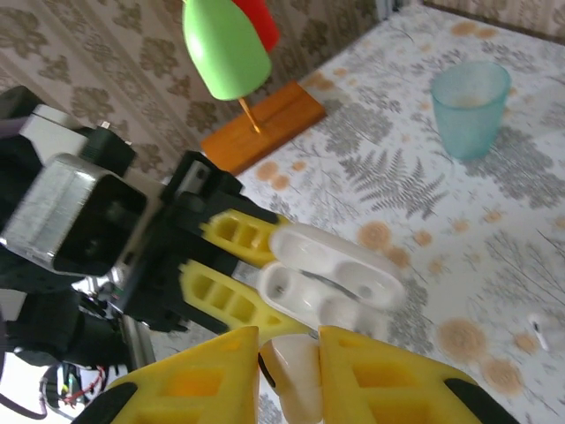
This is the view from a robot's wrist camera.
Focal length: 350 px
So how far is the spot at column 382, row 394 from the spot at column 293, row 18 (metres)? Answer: About 0.730 metres.
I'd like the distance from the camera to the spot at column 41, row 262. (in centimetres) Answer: I'd say 12.7 centimetres.
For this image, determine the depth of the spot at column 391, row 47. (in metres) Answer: 0.618 metres from the camera.
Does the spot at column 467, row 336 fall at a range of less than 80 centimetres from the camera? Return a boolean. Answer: True
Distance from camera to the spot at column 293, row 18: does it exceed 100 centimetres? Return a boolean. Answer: False
